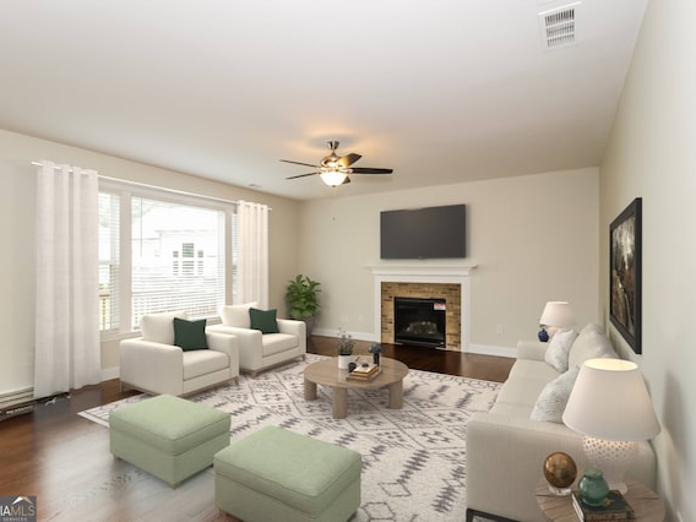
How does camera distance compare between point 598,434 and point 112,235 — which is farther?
point 112,235

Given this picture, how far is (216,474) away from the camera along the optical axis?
2.23 metres

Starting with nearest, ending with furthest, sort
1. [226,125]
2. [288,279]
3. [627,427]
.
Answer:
[627,427]
[226,125]
[288,279]

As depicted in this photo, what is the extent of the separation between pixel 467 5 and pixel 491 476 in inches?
96.6

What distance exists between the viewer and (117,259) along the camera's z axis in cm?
499

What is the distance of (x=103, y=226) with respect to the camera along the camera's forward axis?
486 cm

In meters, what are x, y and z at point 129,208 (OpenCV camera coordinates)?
(-2.84, -0.68, 5.10)

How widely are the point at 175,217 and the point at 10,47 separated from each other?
3.39m

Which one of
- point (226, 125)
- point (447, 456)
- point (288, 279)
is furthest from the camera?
point (288, 279)

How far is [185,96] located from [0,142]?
235cm

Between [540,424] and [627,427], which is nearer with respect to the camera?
[627,427]

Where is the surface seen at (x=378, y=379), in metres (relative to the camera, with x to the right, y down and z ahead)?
(0.29, 1.15, 3.81)

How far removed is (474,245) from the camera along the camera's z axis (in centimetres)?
627

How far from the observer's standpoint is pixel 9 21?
220cm

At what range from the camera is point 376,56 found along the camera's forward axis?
2544 mm

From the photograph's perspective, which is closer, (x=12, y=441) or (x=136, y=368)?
(x=12, y=441)

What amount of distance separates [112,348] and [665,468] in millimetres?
5381

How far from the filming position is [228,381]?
461cm

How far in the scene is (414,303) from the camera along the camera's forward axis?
269 inches

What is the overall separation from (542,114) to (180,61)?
118 inches

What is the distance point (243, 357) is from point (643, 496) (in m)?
4.17

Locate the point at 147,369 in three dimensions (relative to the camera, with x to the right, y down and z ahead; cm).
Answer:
(-208, 113, 408)

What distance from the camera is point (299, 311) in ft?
24.2
